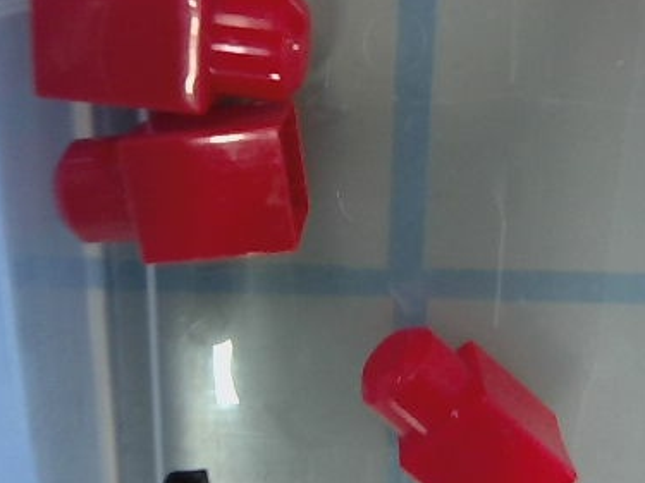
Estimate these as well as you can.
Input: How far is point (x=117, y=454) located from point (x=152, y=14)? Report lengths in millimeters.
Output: 147mm
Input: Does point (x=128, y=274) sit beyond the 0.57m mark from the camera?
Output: no
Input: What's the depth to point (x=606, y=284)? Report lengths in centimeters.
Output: 22.9cm
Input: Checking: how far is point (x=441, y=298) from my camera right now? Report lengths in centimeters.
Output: 23.3cm
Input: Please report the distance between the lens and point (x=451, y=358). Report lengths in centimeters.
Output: 21.1cm
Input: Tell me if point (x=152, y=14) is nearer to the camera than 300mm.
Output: yes
